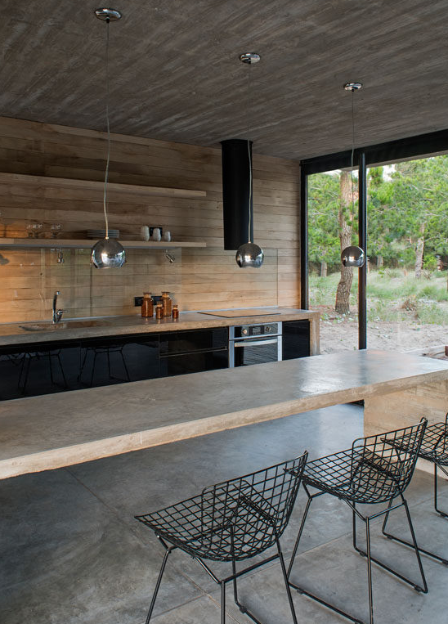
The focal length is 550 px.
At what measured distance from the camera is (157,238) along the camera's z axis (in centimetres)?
518

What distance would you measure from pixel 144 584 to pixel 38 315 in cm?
277

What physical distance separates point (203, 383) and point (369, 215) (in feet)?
11.1

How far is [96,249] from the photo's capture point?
297cm

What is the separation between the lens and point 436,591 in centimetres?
252

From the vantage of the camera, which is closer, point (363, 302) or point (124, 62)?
point (124, 62)

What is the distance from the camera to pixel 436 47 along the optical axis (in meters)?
2.94

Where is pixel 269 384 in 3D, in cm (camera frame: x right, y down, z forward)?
(24, 39, 296)

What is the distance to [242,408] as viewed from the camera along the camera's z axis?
2.50 m

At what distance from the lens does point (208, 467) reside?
411 cm

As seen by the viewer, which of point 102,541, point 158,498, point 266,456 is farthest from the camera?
point 266,456

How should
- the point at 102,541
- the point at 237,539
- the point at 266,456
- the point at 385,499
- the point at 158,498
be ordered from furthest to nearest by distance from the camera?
1. the point at 266,456
2. the point at 158,498
3. the point at 102,541
4. the point at 385,499
5. the point at 237,539

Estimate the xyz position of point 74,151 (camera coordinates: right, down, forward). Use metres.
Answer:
(-1.31, -1.41, 4.88)

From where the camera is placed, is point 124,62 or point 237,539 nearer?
point 237,539

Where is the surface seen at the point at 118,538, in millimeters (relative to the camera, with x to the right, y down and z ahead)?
(-574, 1231, 3041)

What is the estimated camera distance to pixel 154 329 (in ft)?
15.2

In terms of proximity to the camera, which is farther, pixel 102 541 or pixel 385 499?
pixel 102 541

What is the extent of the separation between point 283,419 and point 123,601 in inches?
115

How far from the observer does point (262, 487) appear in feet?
11.6

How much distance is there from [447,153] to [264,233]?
2.06 metres

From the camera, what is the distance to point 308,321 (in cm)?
574

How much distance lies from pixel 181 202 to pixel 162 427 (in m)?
3.68

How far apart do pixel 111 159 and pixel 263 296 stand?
221 cm
